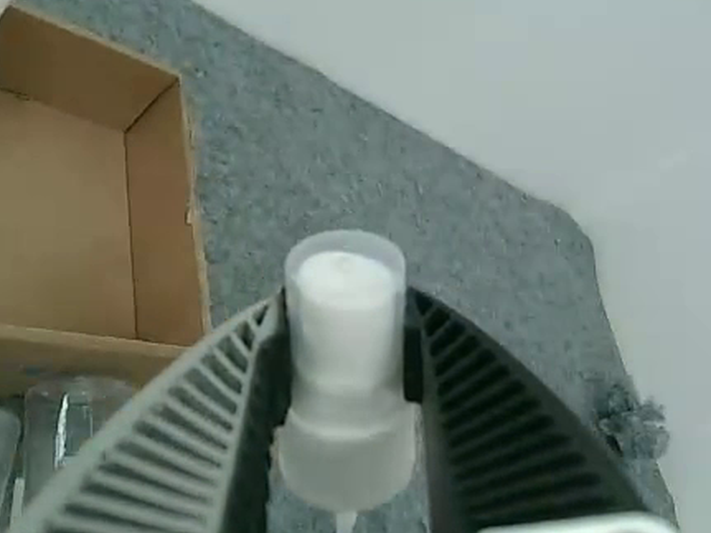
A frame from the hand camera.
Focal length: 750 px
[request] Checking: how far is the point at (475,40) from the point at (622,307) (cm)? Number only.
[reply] 38.3
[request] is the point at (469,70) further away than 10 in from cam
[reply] yes
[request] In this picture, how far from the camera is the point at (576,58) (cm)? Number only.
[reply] 70.8
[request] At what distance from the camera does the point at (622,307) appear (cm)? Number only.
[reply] 87.8
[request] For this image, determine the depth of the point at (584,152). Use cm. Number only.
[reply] 85.3
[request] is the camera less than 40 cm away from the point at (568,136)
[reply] no
